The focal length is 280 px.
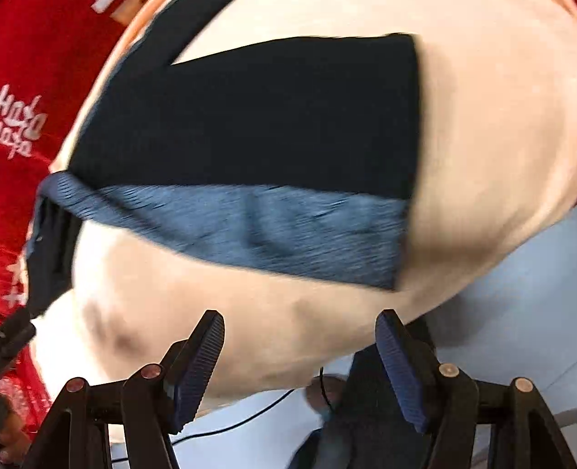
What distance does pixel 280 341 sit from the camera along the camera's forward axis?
178mm

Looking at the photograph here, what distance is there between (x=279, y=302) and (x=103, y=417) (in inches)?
4.98

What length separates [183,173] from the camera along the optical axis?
0.199 m

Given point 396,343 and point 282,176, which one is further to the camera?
point 282,176

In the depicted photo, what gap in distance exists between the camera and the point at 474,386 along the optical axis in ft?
0.190

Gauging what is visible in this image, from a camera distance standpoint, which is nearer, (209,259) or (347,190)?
(347,190)

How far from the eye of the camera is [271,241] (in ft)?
0.565

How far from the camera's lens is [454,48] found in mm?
122

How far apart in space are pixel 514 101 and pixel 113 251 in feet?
1.182

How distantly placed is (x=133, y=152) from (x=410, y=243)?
24.6 centimetres

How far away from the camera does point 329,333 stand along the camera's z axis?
0.549 feet

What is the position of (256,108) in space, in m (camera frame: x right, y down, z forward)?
(-0.022, -0.085, 0.175)

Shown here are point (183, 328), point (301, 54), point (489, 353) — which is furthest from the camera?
point (489, 353)

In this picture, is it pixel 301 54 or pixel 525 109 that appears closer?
pixel 525 109

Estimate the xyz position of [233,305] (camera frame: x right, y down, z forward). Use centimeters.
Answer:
(-3.8, 4.8, 18.6)

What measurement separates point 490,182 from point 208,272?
0.628 feet

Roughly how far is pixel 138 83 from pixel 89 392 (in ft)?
1.004

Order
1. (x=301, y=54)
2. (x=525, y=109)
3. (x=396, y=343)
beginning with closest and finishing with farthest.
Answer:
(x=396, y=343)
(x=525, y=109)
(x=301, y=54)

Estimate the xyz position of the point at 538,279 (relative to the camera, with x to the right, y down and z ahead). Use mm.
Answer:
(555, 98, 434)

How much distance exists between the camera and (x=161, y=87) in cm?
22.6

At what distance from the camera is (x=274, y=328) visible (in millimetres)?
176

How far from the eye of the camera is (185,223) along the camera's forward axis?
200mm

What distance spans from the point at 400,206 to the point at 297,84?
0.101 meters
